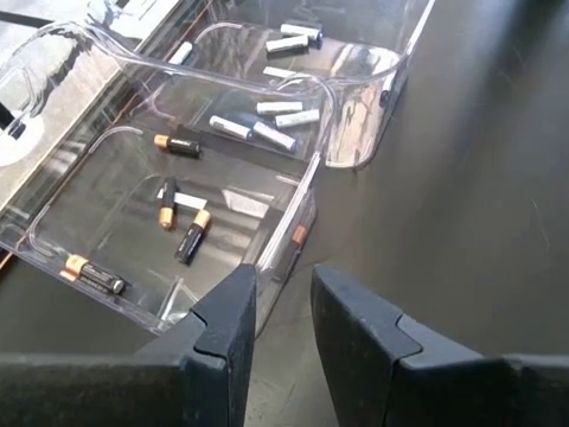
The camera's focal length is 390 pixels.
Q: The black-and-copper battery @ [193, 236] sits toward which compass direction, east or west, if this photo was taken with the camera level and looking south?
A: east
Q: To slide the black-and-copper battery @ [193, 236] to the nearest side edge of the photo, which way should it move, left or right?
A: left
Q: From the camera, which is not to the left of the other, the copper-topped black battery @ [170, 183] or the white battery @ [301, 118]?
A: the white battery
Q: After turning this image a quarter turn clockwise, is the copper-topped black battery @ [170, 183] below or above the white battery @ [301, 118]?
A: above
